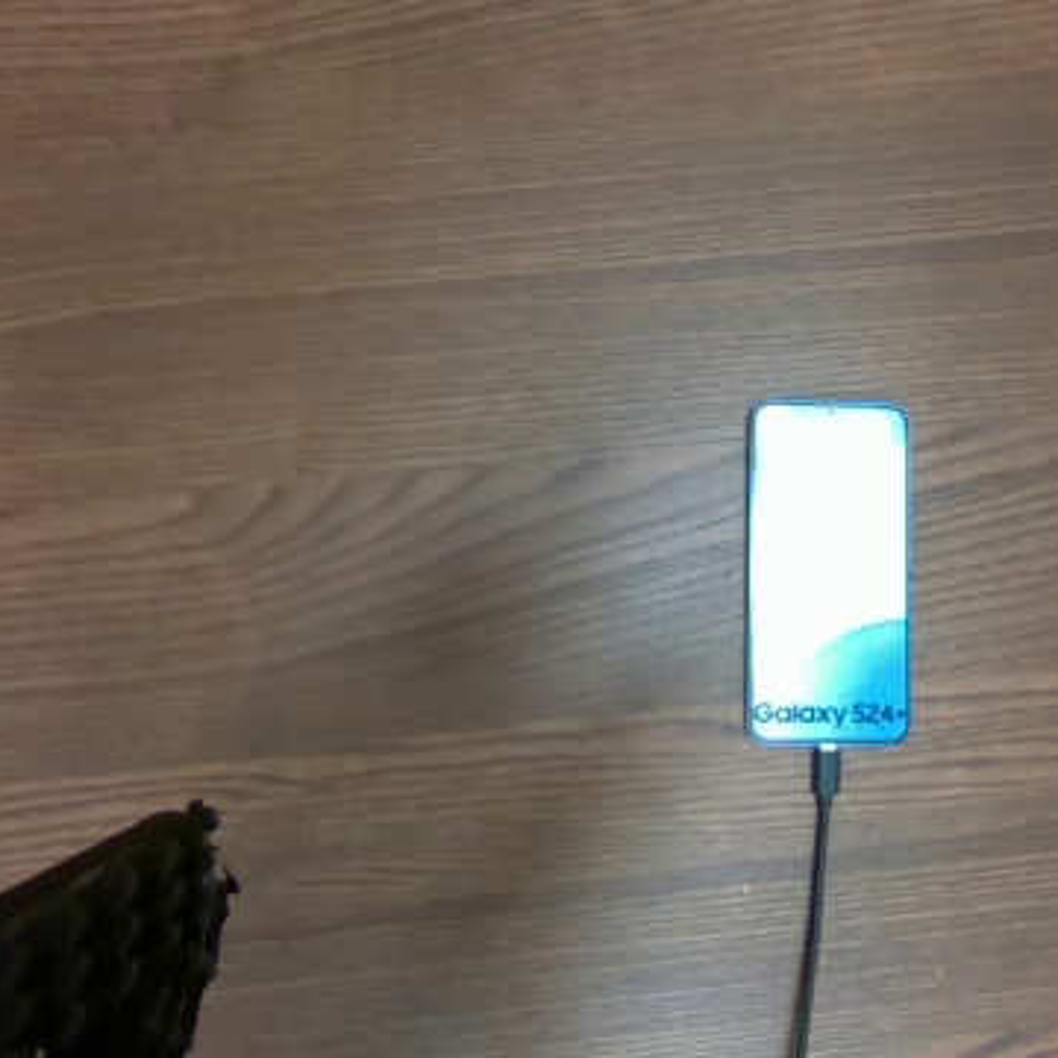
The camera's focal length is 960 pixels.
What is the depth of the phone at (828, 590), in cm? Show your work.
Physical span: about 16.0 cm
Opposite edges: (828, 401), (828, 745)
Apparent span = 745 - 401 = 344 px
Depth = focal length * physical span / apparent span = 960 * 16.0 / 344 = 44.7 cm
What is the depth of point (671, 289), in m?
0.461
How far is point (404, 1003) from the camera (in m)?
0.420
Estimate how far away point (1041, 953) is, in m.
0.443
